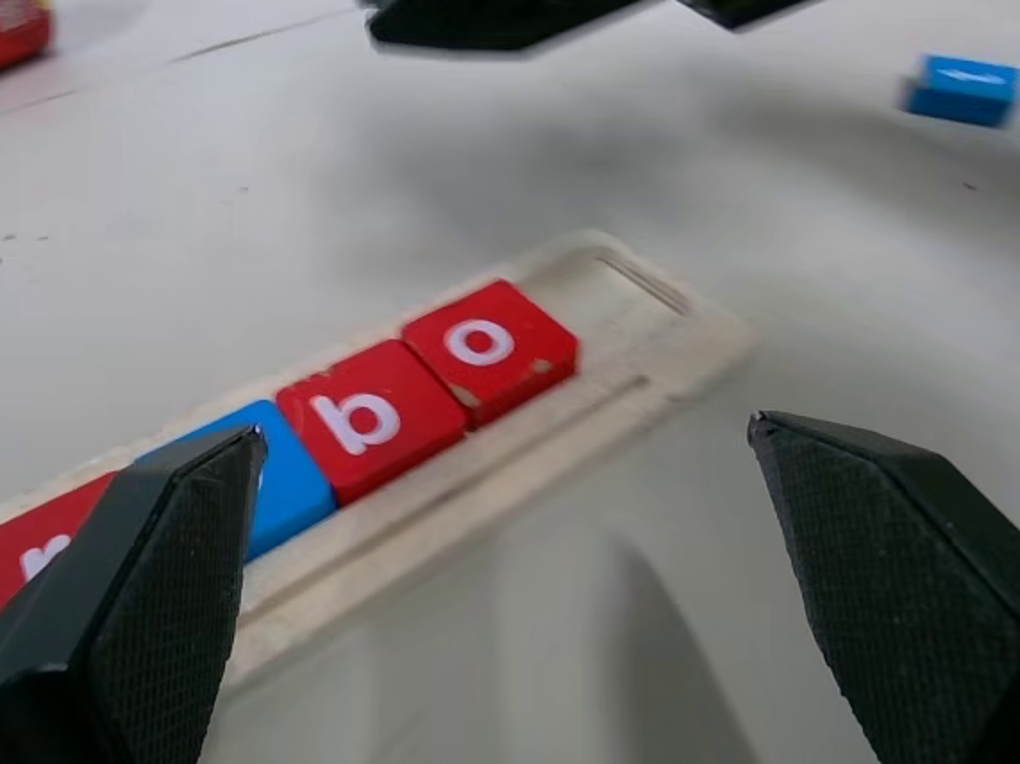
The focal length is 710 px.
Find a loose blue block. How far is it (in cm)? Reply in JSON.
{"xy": [961, 86], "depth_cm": 22.8}
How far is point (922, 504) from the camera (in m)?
0.068
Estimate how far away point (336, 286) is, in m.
0.191
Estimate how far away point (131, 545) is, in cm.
6.7
